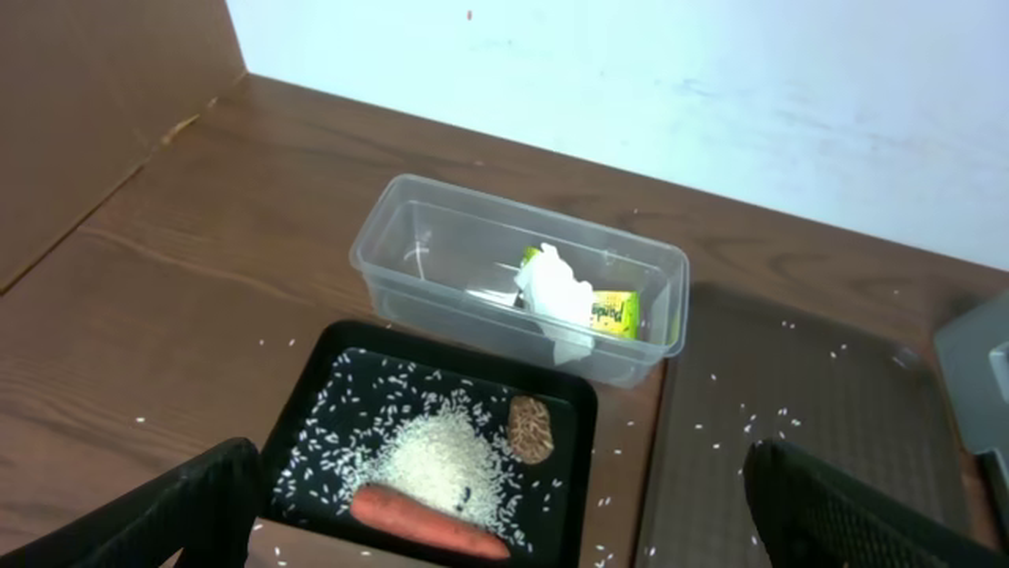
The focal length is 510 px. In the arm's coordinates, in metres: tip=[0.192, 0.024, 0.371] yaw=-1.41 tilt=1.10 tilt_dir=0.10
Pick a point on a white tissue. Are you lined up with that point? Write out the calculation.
White tissue: at (558, 297)
Going straight down, the gripper lands: below the picture
Error right in the picture ≈ 0.096 m
Error up in the picture ≈ 0.283 m
Picture right, in the arm's axes = (cos(yaw), sin(yaw)) = (cos(-1.41), sin(-1.41)) = (0.160, -0.987)
Picture up, in the arm's axes = (-sin(yaw), cos(yaw)) = (0.987, 0.160)
Move = error right × picture right + error up × picture up = 0.096 × (0.160, -0.987) + 0.283 × (0.987, 0.160) = (0.295, -0.049) m
New position = tip + move = (0.192, 0.024) + (0.295, -0.049) = (0.487, -0.025) m
Distance to move = √(0.295² + (-0.049)²) = 0.299 m
Lined up (within 0.02 m)? 0.299 ≥ 0.02, so no
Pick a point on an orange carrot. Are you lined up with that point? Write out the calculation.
Orange carrot: at (383, 507)
Going straight down, the gripper lands: below the picture
Error right in the picture ≈ -0.055 m
Error up in the picture ≈ 0.072 m
Picture right, in the arm's axes = (cos(yaw), sin(yaw)) = (cos(-1.41), sin(-1.41)) = (0.160, -0.987)
Picture up, in the arm's axes = (-sin(yaw), cos(yaw)) = (0.987, 0.160)
Move = error right × picture right + error up × picture up = -0.055 × (0.160, -0.987) + 0.072 × (0.987, 0.160) = (0.062, 0.066) m
New position = tip + move = (0.192, 0.024) + (0.062, 0.066) = (0.254, 0.090) m
Distance to move = √(0.062² + 0.066²) = 0.091 m
Lined up (within 0.02 m)? 0.091 ≥ 0.02, so no
